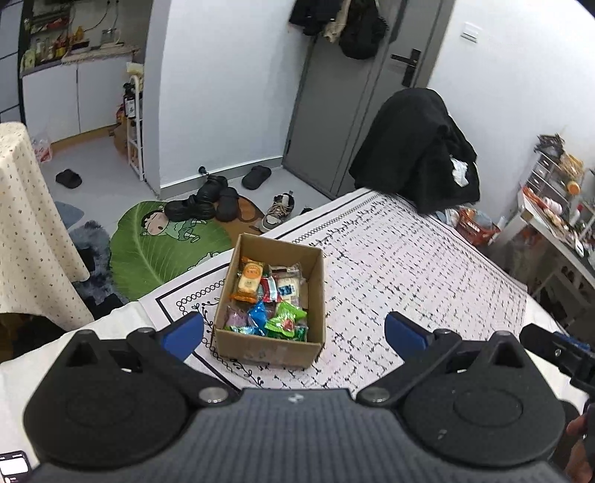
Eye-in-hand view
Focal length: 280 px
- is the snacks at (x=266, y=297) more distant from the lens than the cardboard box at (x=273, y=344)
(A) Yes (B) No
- (A)
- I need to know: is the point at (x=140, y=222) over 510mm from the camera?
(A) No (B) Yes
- (B)
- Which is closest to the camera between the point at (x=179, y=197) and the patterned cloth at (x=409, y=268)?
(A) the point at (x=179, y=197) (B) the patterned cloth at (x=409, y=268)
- (B)
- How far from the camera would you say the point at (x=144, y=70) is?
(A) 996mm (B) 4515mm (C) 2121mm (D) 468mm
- (A)
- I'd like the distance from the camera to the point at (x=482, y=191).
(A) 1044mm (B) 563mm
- (A)
